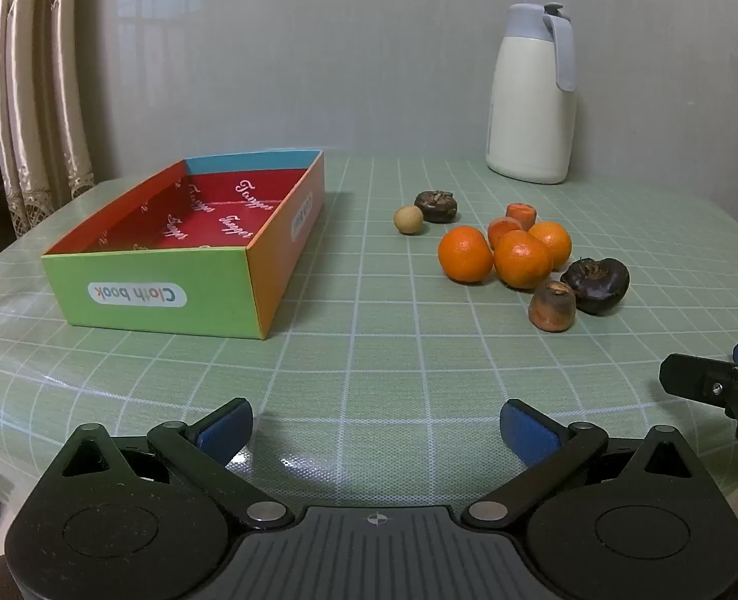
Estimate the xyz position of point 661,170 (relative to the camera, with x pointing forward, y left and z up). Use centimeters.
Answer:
(55.2, -58.0, 26.4)

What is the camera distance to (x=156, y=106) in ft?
1.870

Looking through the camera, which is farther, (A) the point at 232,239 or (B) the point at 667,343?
(A) the point at 232,239

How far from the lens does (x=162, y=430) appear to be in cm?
8.7

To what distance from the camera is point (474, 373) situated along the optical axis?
7.30 inches

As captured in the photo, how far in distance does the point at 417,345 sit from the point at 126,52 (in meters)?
0.775

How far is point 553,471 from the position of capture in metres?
0.069

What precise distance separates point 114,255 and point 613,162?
0.748 meters

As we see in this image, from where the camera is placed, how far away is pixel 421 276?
0.891ft

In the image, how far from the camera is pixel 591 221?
0.378 m

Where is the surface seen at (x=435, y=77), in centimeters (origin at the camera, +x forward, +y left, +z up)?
(53.2, -10.5, 36.1)

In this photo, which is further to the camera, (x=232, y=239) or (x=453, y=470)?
(x=232, y=239)

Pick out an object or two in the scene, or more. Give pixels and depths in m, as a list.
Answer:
- small tan round fruit [408,220]: 0.319 m
- colourful open box [166,285]: 0.190 m
- cream thermos jug [530,98]: 0.422 m

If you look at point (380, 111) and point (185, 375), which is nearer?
point (185, 375)

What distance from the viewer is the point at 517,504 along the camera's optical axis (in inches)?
2.36

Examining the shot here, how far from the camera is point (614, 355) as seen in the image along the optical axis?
19.0 centimetres

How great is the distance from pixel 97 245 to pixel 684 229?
2.218 ft

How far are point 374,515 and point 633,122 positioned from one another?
2.503 feet
